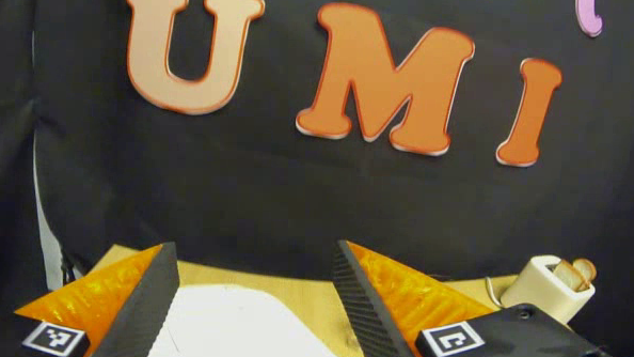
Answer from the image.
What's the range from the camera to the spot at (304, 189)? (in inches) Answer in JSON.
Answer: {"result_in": 30.9}
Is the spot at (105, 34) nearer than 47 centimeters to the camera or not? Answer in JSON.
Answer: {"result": false}
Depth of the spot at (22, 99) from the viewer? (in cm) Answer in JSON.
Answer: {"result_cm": 61.7}
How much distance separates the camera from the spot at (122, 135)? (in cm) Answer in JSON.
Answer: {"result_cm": 76.1}
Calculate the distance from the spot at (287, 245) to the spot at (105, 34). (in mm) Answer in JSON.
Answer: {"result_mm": 756}
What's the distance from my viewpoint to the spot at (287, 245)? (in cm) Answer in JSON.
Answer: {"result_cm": 85.0}
